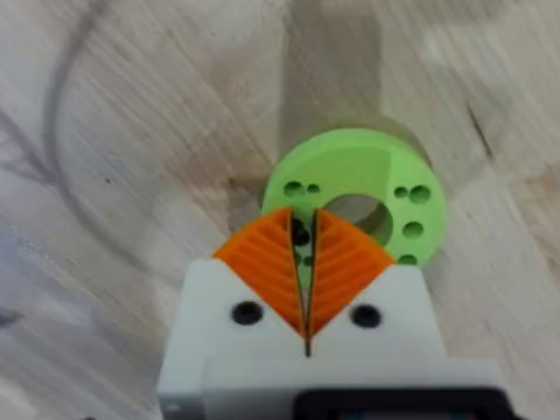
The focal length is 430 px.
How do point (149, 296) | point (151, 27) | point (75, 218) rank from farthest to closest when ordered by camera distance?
point (149, 296), point (75, 218), point (151, 27)

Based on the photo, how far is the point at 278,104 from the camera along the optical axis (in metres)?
0.196

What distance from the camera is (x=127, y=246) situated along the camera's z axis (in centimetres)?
23.9

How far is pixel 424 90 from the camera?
19.0 cm

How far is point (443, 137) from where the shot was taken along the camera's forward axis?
200 mm

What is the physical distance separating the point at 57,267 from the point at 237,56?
0.523 ft

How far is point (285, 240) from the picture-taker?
176 millimetres

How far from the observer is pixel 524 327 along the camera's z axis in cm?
25.7

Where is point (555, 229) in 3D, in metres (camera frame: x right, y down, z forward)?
(0.147, 0.010, 0.223)

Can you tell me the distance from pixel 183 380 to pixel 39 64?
0.509 feet

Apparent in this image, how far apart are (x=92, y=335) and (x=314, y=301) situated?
0.185 m

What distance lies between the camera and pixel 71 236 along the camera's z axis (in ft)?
0.777

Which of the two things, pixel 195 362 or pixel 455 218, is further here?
pixel 455 218

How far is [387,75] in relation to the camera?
0.188 meters

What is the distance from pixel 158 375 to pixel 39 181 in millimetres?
148

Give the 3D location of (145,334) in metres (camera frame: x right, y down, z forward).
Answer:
(-0.084, 0.078, 0.271)

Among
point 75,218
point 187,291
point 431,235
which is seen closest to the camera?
point 187,291

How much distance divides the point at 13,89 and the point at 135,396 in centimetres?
21.2

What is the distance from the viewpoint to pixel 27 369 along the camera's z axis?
0.292m

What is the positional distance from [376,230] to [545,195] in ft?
0.288

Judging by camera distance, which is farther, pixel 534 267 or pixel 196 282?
pixel 534 267

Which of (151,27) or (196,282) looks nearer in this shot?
(196,282)

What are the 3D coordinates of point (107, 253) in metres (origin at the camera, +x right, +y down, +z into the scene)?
(-0.095, 0.024, 0.242)
